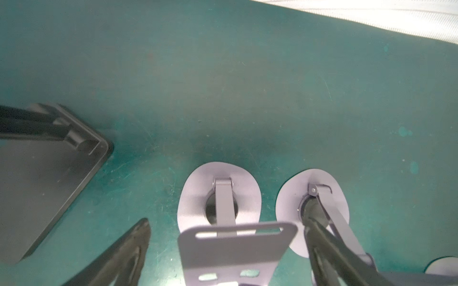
to reach the black stand at pixel (49, 178) do the jaws go right? -> no
I need the approach-axis distance from the fingertips to the black stand at pixel (49, 178). -> roughly 5.1 cm
